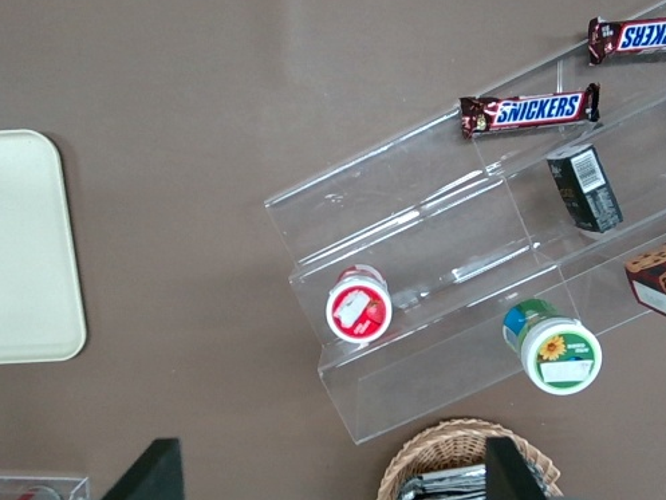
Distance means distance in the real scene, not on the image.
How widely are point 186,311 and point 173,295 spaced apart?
2.3 centimetres

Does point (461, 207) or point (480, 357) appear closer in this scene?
point (480, 357)

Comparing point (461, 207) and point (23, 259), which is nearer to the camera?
point (461, 207)

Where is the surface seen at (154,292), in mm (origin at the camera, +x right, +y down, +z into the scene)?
(-194, 47, 597)

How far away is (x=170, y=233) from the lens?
1.921ft

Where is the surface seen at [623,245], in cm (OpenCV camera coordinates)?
(29.1, -0.4, 51.5)

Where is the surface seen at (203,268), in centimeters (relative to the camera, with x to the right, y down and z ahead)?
(-14.0, 2.1, 58.8)

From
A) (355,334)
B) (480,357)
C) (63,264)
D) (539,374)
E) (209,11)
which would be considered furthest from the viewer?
(63,264)

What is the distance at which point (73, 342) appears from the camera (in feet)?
2.002

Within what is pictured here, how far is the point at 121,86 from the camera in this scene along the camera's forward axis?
22.28 inches

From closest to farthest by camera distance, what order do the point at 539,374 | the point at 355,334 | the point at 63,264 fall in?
the point at 539,374
the point at 355,334
the point at 63,264

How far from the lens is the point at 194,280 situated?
591mm

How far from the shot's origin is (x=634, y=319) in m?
0.548

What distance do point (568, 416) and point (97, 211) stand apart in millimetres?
563

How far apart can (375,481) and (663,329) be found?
1.190 ft

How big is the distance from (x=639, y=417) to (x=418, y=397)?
280 millimetres

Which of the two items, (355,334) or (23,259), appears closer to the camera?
(355,334)

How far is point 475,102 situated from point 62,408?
1.838 ft

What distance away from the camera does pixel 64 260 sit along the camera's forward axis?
599 mm

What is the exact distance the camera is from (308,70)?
547mm

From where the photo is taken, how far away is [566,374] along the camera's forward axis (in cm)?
34.5

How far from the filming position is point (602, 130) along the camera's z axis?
505 millimetres

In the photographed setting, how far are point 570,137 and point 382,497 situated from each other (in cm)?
42.5
